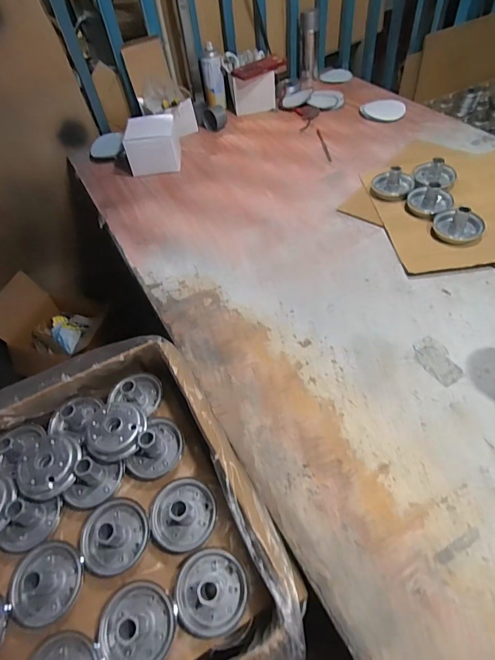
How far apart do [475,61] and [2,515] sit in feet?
8.41

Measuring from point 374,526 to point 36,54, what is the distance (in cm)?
139.7

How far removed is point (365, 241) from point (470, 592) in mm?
619

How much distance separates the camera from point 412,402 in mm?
573

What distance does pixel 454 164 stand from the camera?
3.099 feet

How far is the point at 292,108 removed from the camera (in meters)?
1.28

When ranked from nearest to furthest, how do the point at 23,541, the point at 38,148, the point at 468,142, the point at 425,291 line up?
the point at 23,541 < the point at 425,291 < the point at 468,142 < the point at 38,148

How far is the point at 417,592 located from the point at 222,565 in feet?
0.78

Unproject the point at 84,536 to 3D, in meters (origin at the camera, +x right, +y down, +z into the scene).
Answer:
(-0.225, 0.285, 0.526)

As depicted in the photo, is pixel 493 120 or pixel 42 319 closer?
pixel 42 319

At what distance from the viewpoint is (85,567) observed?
50.3 cm

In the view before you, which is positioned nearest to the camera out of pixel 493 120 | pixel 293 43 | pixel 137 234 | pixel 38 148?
pixel 137 234

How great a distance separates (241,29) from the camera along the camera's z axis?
1309mm

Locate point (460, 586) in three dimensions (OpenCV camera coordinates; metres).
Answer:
(0.241, 0.289, 0.432)

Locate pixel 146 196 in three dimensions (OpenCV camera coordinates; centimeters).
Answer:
(-27.2, -36.1, 103.1)

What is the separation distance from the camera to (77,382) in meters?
0.62

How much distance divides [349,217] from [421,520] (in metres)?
0.64

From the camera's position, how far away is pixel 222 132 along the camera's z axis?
122.9 cm

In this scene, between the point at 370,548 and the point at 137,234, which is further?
the point at 137,234

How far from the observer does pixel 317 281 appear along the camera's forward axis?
0.76 metres

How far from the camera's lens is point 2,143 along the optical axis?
46.44 inches

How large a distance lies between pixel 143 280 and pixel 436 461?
622 millimetres
